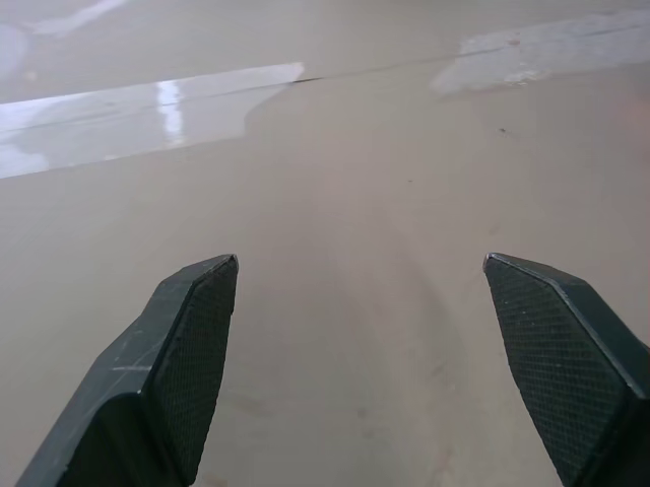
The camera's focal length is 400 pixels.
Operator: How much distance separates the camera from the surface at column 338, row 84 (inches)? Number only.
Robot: 7.7
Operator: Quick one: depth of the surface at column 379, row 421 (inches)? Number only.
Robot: 4.4
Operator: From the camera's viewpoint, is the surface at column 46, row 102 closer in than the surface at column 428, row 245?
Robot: Nope.
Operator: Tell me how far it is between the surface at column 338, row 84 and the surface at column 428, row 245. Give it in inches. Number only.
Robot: 3.9
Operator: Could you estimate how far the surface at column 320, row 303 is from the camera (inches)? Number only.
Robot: 5.1
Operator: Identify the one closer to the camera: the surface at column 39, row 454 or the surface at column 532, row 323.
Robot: surface at column 39, row 454
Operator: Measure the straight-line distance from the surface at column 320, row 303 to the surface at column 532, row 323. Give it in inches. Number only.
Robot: 2.6
